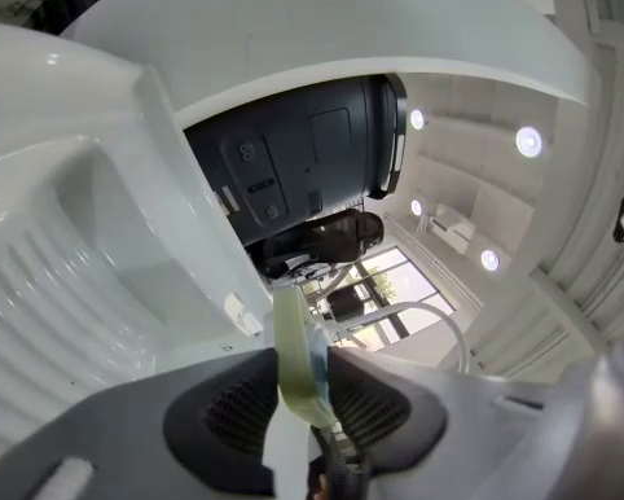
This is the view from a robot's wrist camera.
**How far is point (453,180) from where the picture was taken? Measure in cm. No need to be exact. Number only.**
454

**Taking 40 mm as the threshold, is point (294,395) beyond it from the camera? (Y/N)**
Y.

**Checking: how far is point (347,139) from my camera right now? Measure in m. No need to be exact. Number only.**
0.55

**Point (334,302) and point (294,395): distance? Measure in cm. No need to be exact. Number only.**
290

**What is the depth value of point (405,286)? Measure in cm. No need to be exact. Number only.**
547

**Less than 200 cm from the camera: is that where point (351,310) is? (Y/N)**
N.

